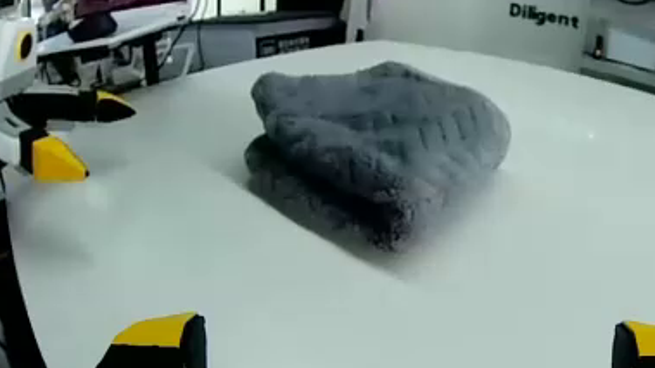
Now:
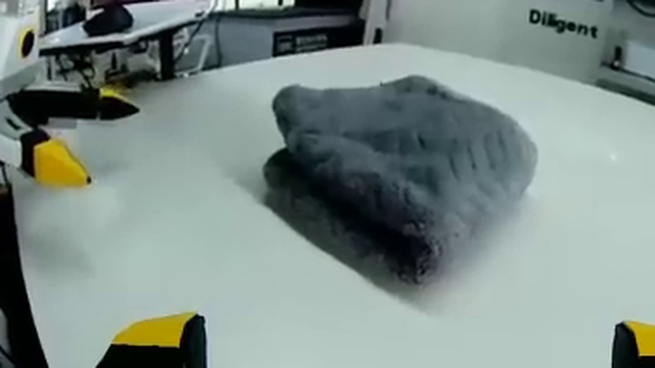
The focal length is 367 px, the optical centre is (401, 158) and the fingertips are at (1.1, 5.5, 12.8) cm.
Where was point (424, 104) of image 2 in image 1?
[398, 87]
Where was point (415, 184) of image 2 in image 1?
[387, 155]
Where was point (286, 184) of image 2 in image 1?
[265, 166]
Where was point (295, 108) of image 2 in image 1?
[272, 94]
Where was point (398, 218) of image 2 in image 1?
[369, 187]
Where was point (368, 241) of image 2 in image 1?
[345, 213]
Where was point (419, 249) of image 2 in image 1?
[391, 214]
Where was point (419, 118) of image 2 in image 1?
[393, 99]
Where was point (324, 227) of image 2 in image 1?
[302, 203]
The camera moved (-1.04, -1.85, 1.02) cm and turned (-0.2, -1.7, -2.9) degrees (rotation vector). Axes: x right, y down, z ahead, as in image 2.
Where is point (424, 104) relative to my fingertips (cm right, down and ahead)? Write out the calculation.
In image 1: (398, 87)
Lens distortion: small
Corrected for the turn = (398, 87) rotated by (0.2, 1.7, 2.9) degrees = (413, 86)
Shift in y = 86 − 104 = -18 px
Pixels from centre = 86 − 158 = -72 px
Depth = (focal length × move down − pixels from centre × move ahead) ÷ shift = (367 × (-1.85) − (-72) × 1.02) ÷ (-18) = (-678.95 − (-73.44)) ÷ (-18) = -605.51 ÷ (-18) = 33.6 cm
Right of the camera = (x − centre x) × depth ÷ focal length = (424 − 401) × 33.6 ÷ 367 = 2.1 cm
Down from the camera = (y − centre y) × depth ÷ focal length = (104 − 158) × 33.6 ÷ 367 = -4.9 cm
Offset = (right, down, depth) − fingertips = (2.1, -4.9, 33.6) − (1.1, 5.5, 12.8) = (1.0, -10.4, 20.8) cm
Between the fingers? no
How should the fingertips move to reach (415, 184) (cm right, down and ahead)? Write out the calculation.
In image 1: (387, 155)
Lens distortion: small
Corrected for the turn = (387, 155) rotated by (0.2, 1.7, 2.9) degrees = (398, 153)
Shift in y = 153 − 184 = -31 px
Pixels from centre = 153 − 158 = -5 px
Depth = (focal length × move down − pixels from centre × move ahead) ÷ shift = (367 × (-1.85) − (-5) × 1.02) ÷ (-31) = (-678.95 − (-5.1)) ÷ (-31) = -673.85 ÷ (-31) = 21.7 cm
Right of the camera = (x − centre x) × depth ÷ focal length = (415 − 401) × 21.7 ÷ 367 = 0.8 cm
Down from the camera = (y − centre y) × depth ÷ focal length = (184 − 158) × 21.7 ÷ 367 = 1.5 cm
Offset = (right, down, depth) − fingertips = (0.8, 1.5, 21.7) − (1.1, 5.5, 12.8) = (-0.3, -4.0, 8.9) cm
Between the fingers? no
